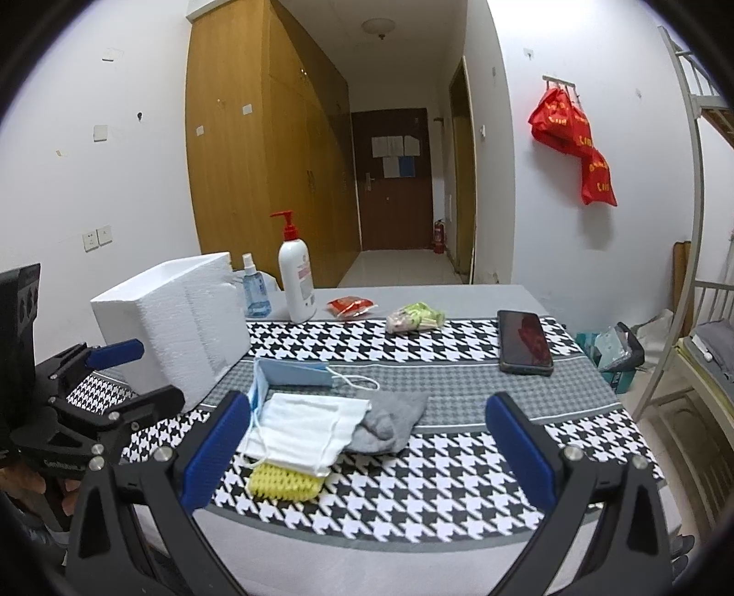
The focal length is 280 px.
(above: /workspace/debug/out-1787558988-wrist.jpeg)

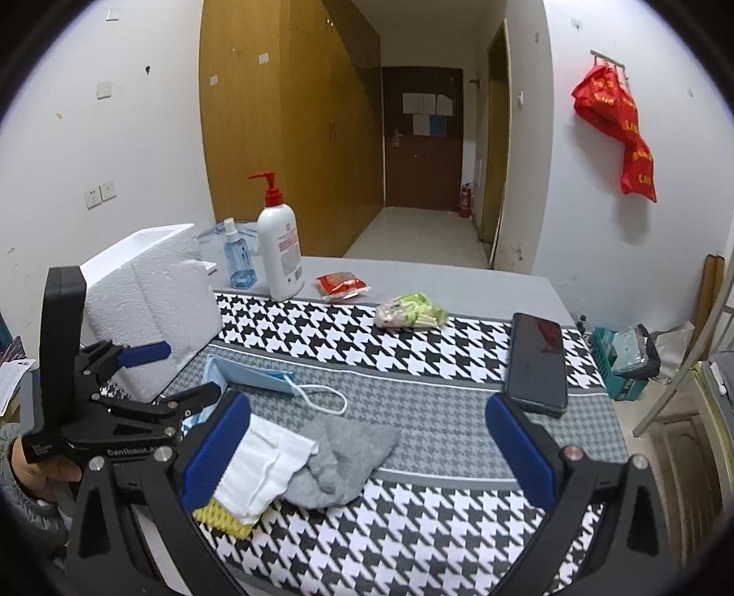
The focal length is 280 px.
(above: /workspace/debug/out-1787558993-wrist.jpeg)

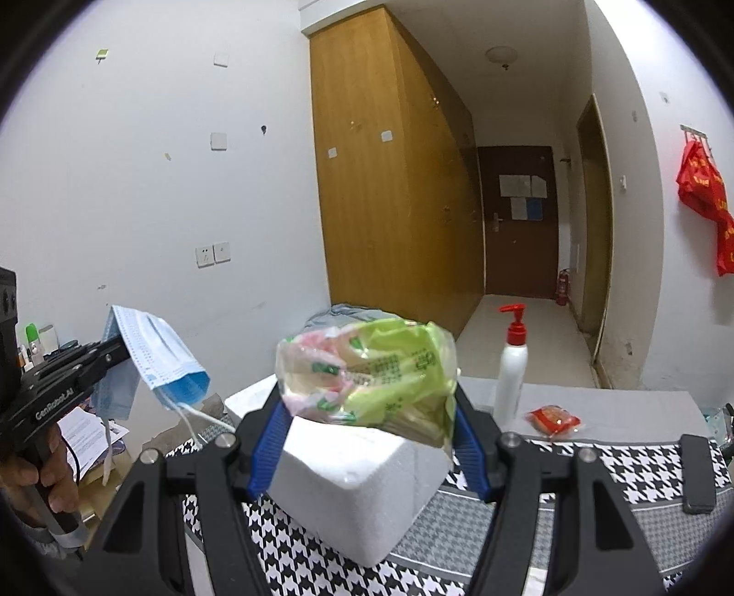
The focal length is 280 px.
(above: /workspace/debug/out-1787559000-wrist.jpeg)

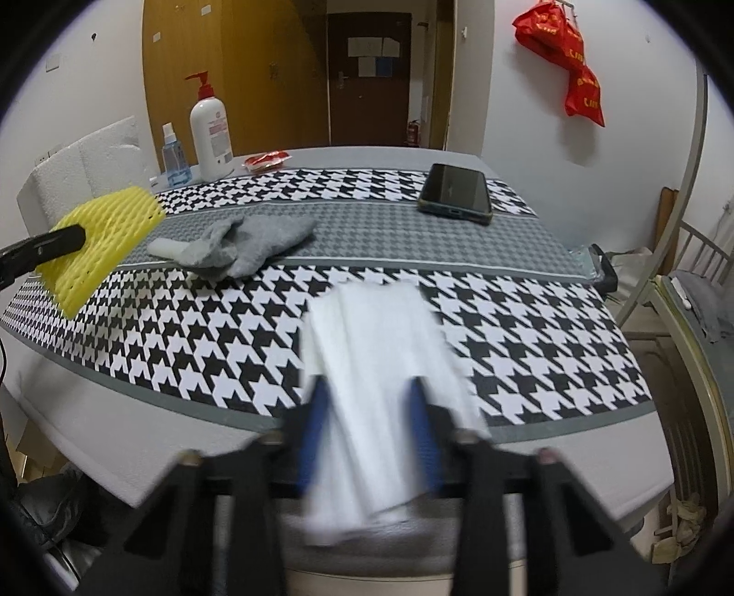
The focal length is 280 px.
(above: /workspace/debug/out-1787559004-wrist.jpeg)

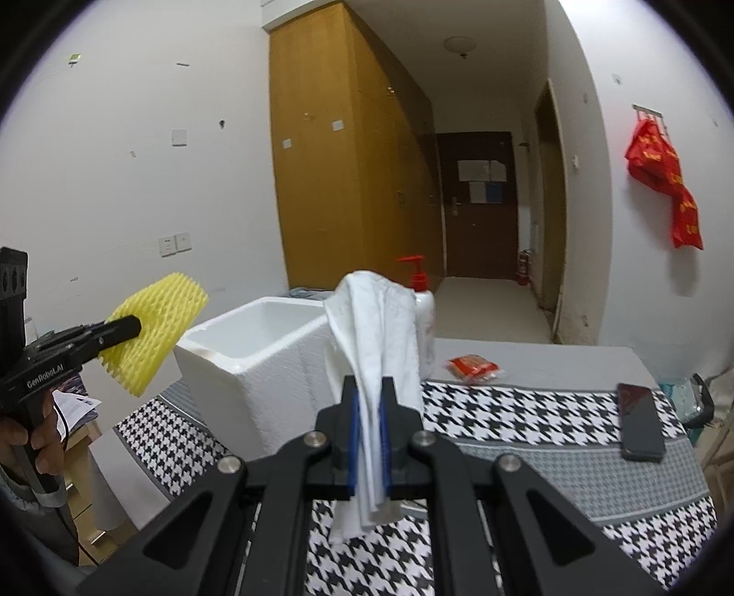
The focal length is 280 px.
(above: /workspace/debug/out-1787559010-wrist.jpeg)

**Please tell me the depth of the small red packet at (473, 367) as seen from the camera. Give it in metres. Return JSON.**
{"value_m": 0.423}

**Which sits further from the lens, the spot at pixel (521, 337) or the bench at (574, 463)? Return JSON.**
{"value": "spot at pixel (521, 337)"}

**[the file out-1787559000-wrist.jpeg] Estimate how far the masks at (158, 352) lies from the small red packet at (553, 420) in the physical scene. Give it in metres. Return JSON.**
{"value_m": 0.476}

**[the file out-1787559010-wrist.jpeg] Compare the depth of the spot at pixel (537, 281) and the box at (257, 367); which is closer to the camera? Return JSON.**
{"value": "box at (257, 367)"}

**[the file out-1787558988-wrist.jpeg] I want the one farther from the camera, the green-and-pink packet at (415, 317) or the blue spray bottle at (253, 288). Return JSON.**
{"value": "blue spray bottle"}

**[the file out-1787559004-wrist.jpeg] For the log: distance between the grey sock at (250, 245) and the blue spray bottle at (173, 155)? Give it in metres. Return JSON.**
{"value_m": 0.399}

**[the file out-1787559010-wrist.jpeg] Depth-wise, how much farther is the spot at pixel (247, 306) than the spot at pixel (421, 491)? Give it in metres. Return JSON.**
{"value_m": 0.330}

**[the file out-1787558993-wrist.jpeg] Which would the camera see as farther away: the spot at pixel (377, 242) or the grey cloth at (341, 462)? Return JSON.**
{"value": "spot at pixel (377, 242)"}

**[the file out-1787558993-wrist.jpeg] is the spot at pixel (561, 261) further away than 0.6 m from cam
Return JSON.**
{"value": true}

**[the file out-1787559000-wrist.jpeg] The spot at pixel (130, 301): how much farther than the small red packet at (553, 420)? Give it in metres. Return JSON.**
{"value_m": 0.427}

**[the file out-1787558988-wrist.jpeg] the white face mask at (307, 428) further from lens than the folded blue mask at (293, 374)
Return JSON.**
{"value": false}

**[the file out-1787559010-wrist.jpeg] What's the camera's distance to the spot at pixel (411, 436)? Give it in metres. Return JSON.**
{"value_m": 0.076}

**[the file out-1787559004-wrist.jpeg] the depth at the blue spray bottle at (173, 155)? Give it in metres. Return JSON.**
{"value_m": 0.361}

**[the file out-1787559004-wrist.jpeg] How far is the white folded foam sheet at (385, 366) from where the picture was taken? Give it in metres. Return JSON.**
{"value_m": 0.120}

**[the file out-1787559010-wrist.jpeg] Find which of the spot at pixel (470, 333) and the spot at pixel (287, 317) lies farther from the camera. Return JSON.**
{"value": "spot at pixel (470, 333)"}

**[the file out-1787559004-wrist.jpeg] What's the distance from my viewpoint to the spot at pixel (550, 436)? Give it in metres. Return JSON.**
{"value_m": 0.107}

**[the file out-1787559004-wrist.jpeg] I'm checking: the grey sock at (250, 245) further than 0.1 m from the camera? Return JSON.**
{"value": true}

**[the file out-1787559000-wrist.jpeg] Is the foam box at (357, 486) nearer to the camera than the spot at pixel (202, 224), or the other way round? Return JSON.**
{"value": "foam box at (357, 486)"}

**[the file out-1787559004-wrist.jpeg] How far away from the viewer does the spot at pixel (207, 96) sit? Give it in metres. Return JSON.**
{"value_m": 0.285}

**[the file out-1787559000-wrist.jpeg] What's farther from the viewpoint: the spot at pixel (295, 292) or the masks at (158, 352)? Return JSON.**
{"value": "spot at pixel (295, 292)"}

